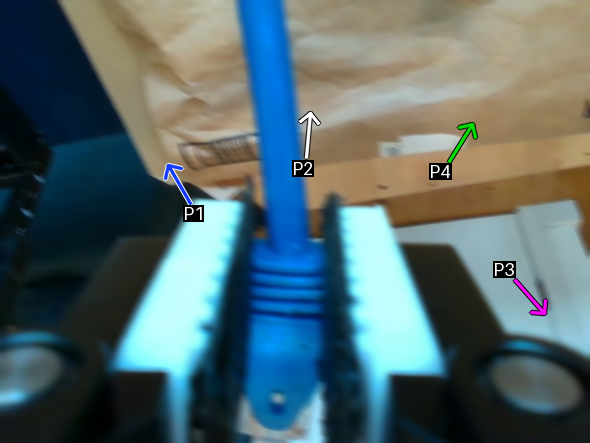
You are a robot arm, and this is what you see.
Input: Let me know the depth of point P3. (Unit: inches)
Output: 73.9 inches.
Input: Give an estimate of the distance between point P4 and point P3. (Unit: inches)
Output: 62.0 inches.
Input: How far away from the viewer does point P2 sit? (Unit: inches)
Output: 19.5 inches.
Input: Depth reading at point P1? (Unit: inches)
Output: 21.8 inches.
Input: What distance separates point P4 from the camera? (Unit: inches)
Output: 19.7 inches.
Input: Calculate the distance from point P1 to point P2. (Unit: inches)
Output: 6.1 inches.
